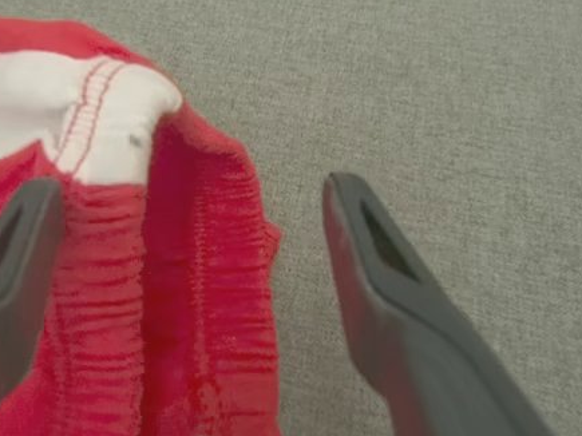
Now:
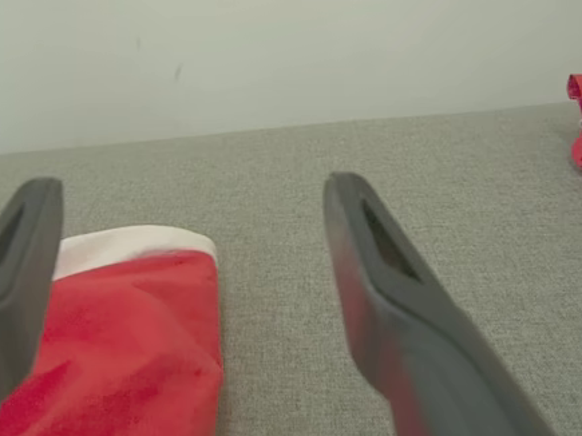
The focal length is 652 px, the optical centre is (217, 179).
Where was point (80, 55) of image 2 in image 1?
out of view
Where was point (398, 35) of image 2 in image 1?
out of view
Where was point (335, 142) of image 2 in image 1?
out of view
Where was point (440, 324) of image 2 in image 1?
on the gripper
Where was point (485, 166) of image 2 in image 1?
out of view
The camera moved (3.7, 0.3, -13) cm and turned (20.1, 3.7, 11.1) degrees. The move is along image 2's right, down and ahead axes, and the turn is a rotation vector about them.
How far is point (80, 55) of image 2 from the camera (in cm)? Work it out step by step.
Same point in image 1: out of view, so can't triangulate
Estimated depth: about 64.9 cm
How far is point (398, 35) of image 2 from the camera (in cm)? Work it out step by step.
Same point in image 1: out of view, so can't triangulate
Estimated depth: about 60.9 cm
